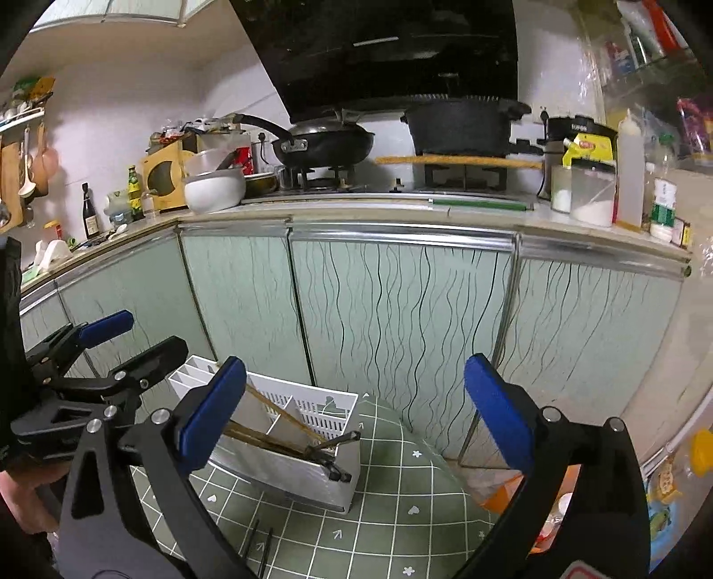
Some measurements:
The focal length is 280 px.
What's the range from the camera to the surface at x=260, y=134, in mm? 1120 millimeters
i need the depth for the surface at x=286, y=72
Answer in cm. 78.4 centimeters
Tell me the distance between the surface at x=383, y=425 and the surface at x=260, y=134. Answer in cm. 129.0 centimeters
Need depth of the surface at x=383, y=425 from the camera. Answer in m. 0.428 meters
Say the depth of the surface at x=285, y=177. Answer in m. 0.986 meters
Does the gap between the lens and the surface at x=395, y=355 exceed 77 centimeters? no
